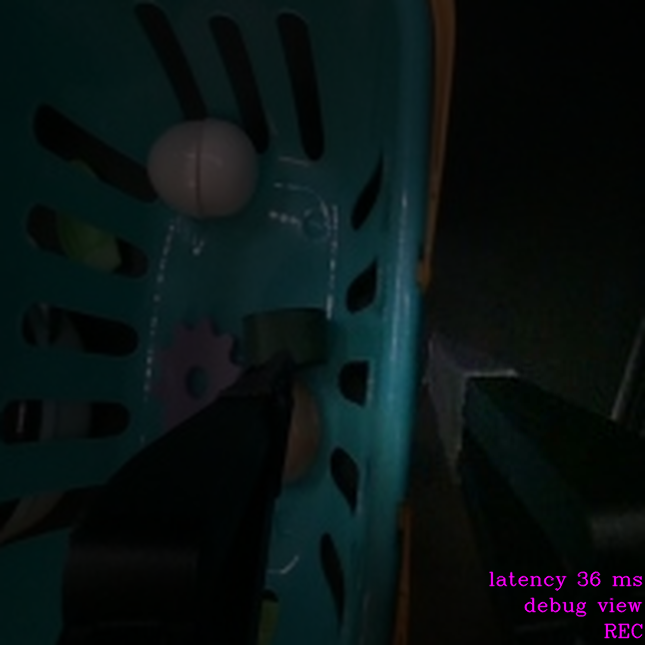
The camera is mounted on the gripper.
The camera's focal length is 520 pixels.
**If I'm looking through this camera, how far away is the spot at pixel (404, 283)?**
0.129 metres.

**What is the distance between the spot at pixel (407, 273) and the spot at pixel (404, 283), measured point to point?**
0.002 metres.

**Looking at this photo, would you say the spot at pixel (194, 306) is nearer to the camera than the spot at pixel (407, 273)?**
Nope.

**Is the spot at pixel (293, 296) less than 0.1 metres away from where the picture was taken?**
Nope.

